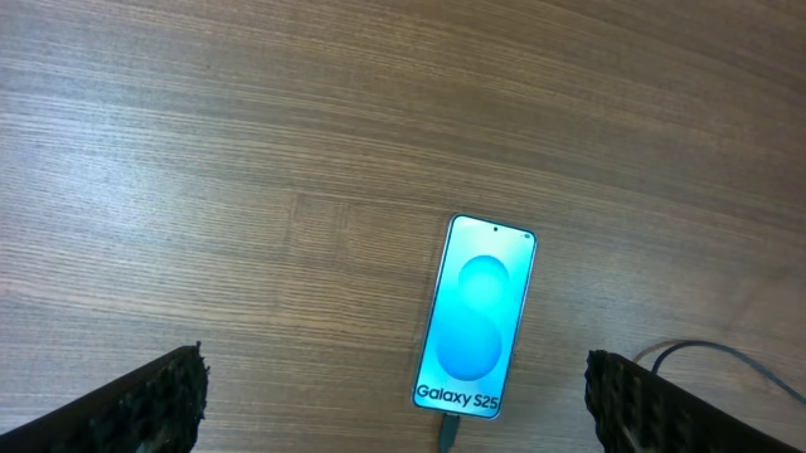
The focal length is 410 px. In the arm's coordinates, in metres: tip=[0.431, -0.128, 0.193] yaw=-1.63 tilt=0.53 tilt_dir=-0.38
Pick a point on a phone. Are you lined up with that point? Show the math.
Phone: pixel (491, 249)
Spot straight below the gripper: (350, 285)
Gap right in the picture ~ 0.106 m
Gap up in the picture ~ 0.027 m
Picture right, in the arm's axes = (cos(yaw), sin(yaw)) = (cos(-1.63), sin(-1.63)) = (-0.059, -0.998)
Picture up, in the arm's axes = (-sin(yaw), cos(yaw)) = (0.998, -0.059)
Move = gap right * picture right + gap up * picture up = 0.106 * (-0.059, -0.998) + 0.027 * (0.998, -0.059) = (0.021, -0.107) m
Goal = tip + move = (0.431, -0.128) + (0.021, -0.107) = (0.452, -0.235) m
Distance to move = sqrt(0.021**2 + (-0.107)**2) = 0.109 m
Lined up (within 0.02 m)? 0.109 >= 0.02, so no
